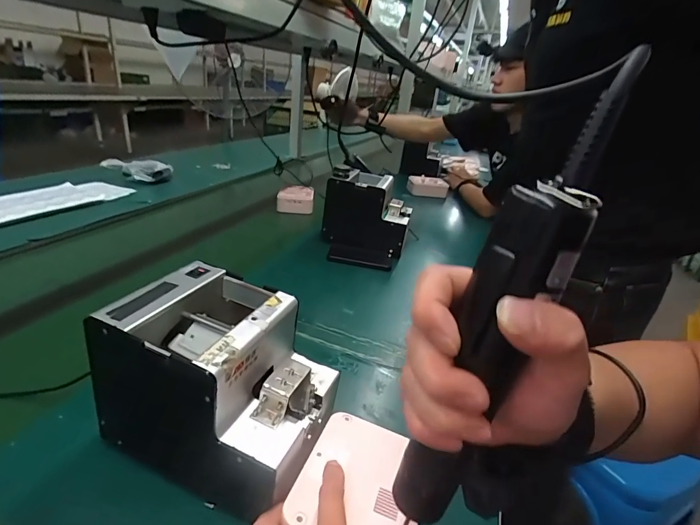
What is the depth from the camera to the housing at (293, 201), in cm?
108.9
